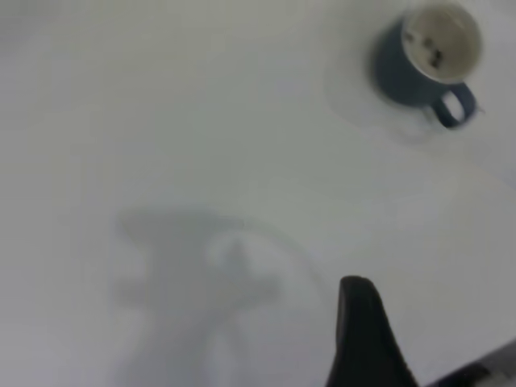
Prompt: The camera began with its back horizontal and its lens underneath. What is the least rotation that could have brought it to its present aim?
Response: roughly 7 degrees

